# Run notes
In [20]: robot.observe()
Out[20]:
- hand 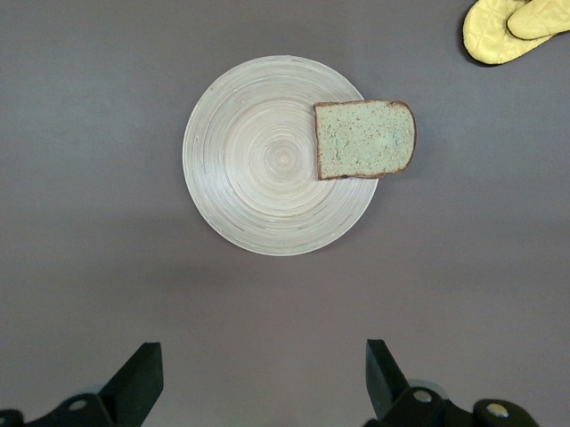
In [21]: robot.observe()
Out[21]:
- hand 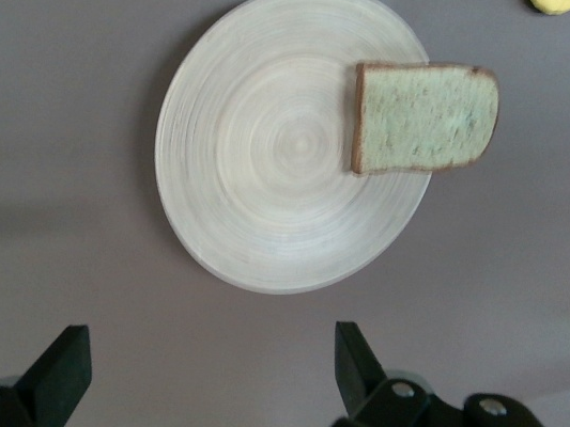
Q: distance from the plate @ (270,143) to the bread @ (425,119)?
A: 0.158m.
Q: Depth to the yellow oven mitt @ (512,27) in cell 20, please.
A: 0.490m.
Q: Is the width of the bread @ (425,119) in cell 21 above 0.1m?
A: Yes.
